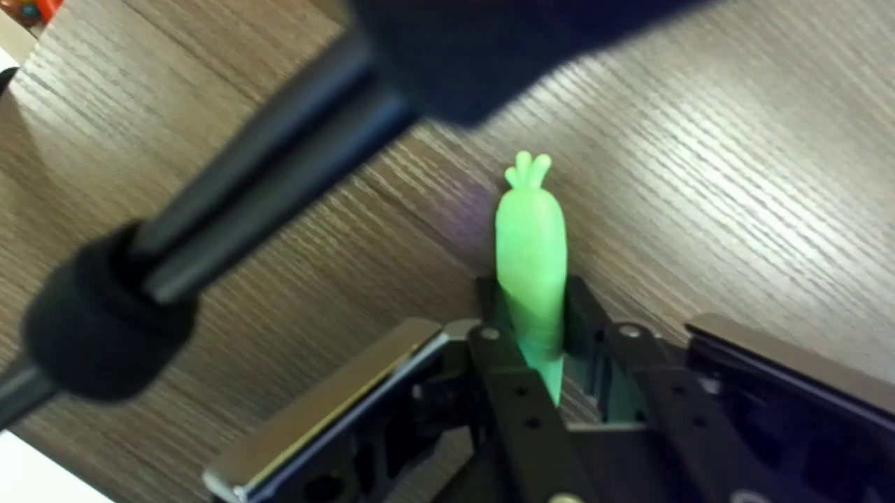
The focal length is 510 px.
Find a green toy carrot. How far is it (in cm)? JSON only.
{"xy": [531, 241], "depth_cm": 15.7}
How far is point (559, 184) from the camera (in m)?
0.170
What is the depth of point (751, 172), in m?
0.168
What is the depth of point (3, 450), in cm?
18.5
